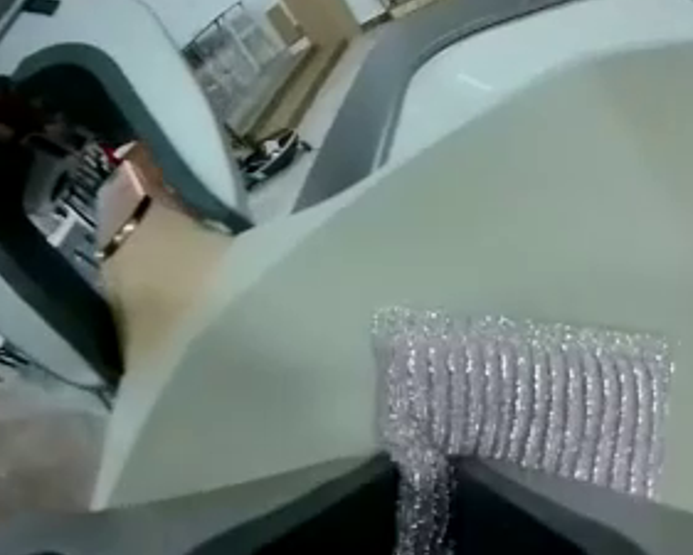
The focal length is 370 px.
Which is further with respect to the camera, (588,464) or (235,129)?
(235,129)

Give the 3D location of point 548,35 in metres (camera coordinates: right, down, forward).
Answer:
(0.194, -0.252, 0.301)

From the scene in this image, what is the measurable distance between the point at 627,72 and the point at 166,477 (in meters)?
0.153

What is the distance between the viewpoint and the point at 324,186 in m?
0.328

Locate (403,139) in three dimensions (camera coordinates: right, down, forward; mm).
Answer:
(47, -123, 316)

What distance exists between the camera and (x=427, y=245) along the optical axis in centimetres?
9.3

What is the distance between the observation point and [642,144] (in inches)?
2.75

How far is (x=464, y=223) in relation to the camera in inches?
3.53

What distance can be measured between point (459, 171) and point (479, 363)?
5.7cm

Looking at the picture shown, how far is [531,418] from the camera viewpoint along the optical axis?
98mm

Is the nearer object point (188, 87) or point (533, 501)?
point (533, 501)

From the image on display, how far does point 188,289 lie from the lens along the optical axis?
111mm

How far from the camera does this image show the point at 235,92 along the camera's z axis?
3831 mm

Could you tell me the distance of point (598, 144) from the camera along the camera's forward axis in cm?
7.5

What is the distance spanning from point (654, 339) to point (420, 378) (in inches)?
2.99

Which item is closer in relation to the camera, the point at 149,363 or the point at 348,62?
the point at 149,363

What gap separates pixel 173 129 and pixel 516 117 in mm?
96
